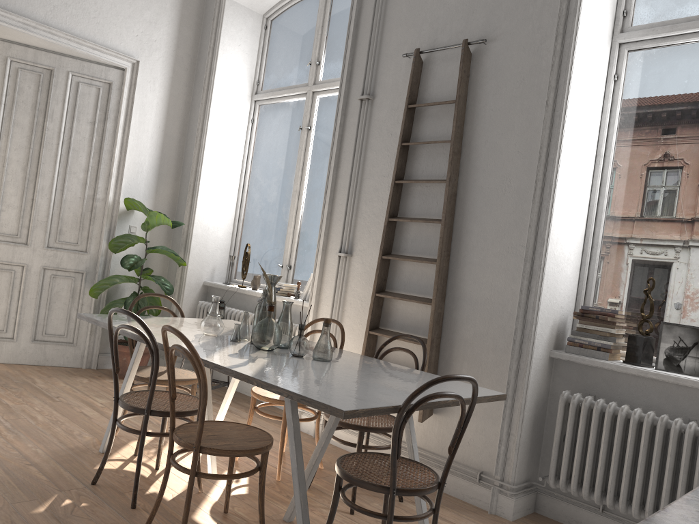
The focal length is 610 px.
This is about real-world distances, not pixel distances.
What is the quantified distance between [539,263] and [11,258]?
4510 millimetres

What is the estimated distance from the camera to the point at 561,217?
3.46m

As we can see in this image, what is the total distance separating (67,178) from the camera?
551cm

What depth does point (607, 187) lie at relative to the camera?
145 inches

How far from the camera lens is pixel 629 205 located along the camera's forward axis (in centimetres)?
359

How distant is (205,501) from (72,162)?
3.75 metres

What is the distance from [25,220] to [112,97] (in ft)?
4.47

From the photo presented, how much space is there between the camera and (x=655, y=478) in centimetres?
297

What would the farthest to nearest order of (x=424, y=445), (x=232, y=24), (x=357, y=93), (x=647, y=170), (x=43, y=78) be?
(x=232, y=24)
(x=43, y=78)
(x=357, y=93)
(x=424, y=445)
(x=647, y=170)

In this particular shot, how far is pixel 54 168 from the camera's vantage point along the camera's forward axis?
215 inches

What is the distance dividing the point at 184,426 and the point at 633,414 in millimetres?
2212

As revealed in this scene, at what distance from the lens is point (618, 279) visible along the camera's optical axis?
3.59m

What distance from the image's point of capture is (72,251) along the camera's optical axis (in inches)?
219

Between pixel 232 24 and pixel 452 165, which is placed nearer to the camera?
pixel 452 165

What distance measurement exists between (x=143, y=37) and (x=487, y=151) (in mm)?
3750

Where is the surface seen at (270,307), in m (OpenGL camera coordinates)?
(-0.41, -0.21, -3.11)

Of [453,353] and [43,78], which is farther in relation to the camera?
[43,78]

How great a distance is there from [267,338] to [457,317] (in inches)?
50.1

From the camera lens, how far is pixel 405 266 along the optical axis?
4049mm

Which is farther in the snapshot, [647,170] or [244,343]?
[647,170]

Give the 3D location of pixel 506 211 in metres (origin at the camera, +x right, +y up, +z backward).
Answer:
(0.93, 0.33, -3.58)

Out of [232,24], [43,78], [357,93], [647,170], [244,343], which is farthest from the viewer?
[232,24]

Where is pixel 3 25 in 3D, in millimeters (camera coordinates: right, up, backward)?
(-2796, 1951, -4885)
